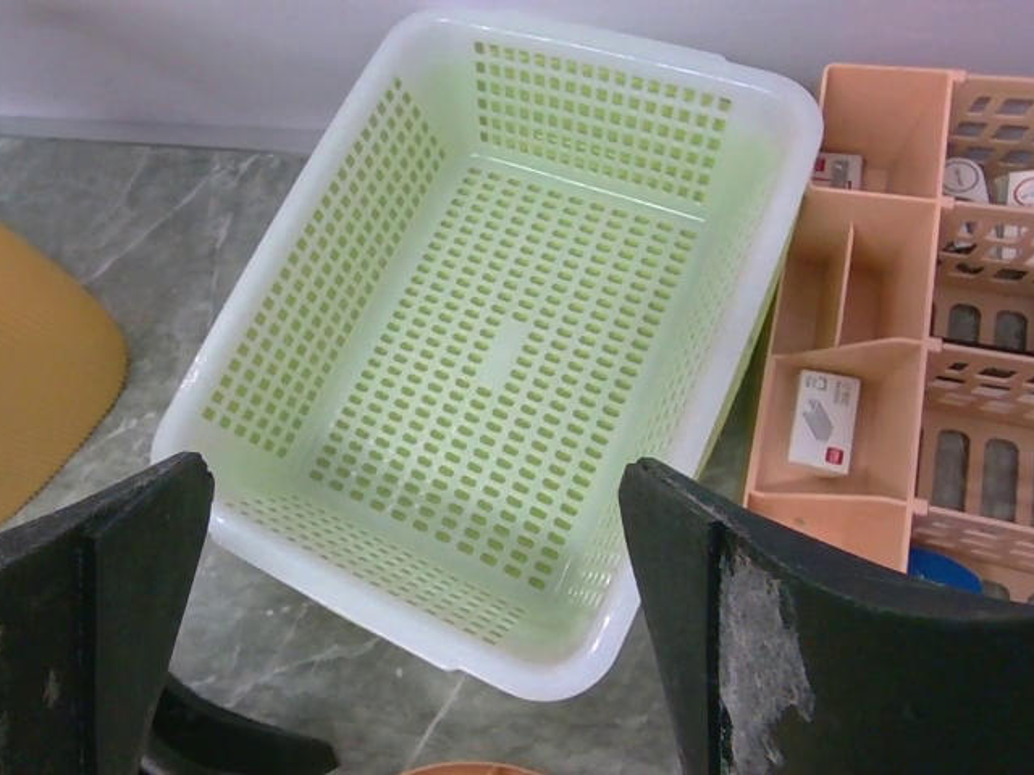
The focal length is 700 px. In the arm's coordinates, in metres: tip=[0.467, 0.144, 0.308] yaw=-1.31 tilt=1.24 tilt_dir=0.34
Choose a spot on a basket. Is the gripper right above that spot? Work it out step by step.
Basket: at (487, 323)
Going straight down, the gripper lands at: (536, 588)
Gap right in the image ≈ -0.026 m
Gap up in the image ≈ 0.175 m
Image right, in the arm's axes = (cos(yaw), sin(yaw)) = (cos(-1.31), sin(-1.31)) = (0.258, -0.966)
Image up, in the arm's axes = (-sin(yaw), cos(yaw)) = (0.966, 0.258)
Move = gap right × image right + gap up × image up = -0.026 × (0.258, -0.966) + 0.175 × (0.966, 0.258) = (0.162, 0.070) m
Target = tip + move = (0.467, 0.144) + (0.162, 0.070) = (0.629, 0.214) m
Length of the move = √(0.162² + 0.070²) = 0.176 m
Lined up (within 0.02 m)? 0.176 ≥ 0.02, so no
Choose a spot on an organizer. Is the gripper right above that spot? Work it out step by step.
Organizer: at (924, 273)
Going straight down, the gripper lands at: (536, 588)
Gap right in the image ≈ 0.209 m
Gap up in the image ≈ 0.144 m
Image right, in the arm's axes = (cos(yaw), sin(yaw)) = (cos(-1.31), sin(-1.31)) = (0.258, -0.966)
Image up, in the arm's axes = (-sin(yaw), cos(yaw)) = (0.966, 0.258)
Move = gap right × image right + gap up × image up = 0.209 × (0.258, -0.966) + 0.144 × (0.966, 0.258) = (0.193, -0.165) m
Target = tip + move = (0.467, 0.144) + (0.193, -0.165) = (0.660, -0.021) m
Length of the move = √(0.193² + (-0.165)²) = 0.254 m
Lined up (within 0.02 m)? 0.254 ≥ 0.02, so no
